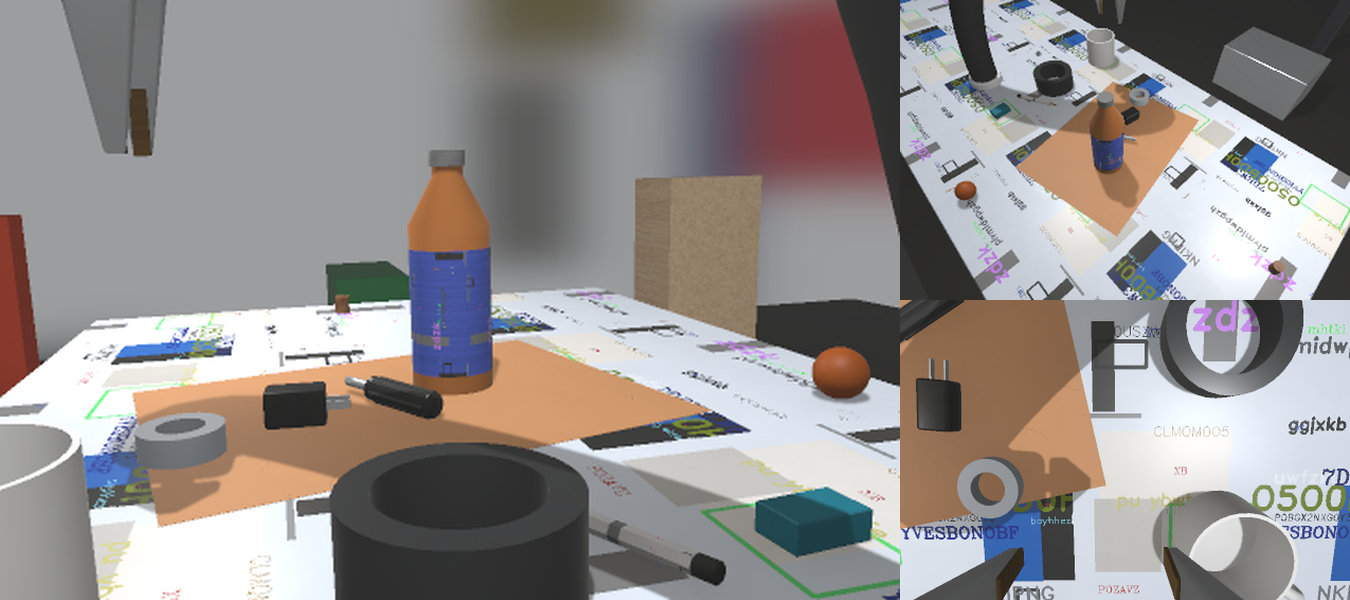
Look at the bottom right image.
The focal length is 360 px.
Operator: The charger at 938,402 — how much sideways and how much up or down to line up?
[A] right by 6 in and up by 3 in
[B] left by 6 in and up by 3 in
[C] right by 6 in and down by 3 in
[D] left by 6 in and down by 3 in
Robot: [B] left by 6 in and up by 3 in
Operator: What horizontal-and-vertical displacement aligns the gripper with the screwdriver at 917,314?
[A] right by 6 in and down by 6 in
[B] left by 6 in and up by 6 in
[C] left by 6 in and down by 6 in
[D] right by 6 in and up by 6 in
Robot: [B] left by 6 in and up by 6 in
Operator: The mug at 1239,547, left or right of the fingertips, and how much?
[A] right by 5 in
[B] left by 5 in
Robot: [A] right by 5 in
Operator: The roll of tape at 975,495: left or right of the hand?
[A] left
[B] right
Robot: [A] left
